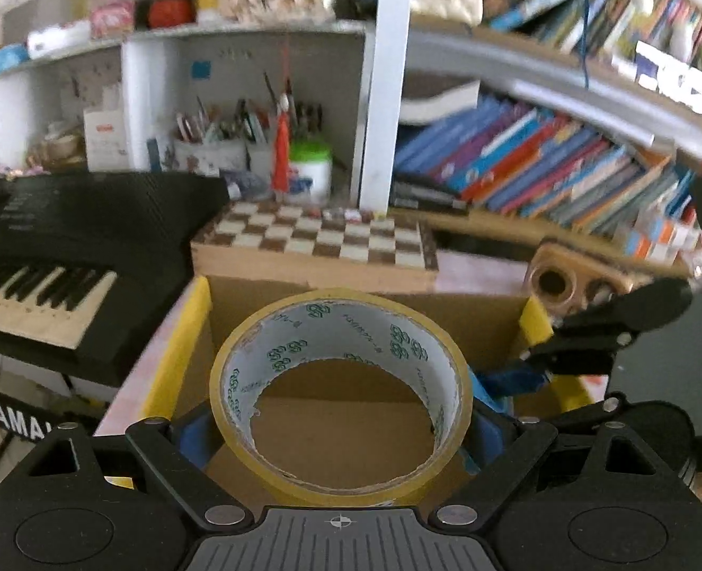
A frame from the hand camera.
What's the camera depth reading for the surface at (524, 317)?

27.1 cm from the camera.

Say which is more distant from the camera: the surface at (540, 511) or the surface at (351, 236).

The surface at (351, 236), by depth.

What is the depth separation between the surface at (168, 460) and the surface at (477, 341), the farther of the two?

Around 21.4 cm, I think.

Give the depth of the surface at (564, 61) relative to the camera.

Around 43.1 cm.

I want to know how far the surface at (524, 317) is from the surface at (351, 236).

It's about 25.6 cm.

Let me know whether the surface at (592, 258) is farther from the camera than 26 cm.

Yes

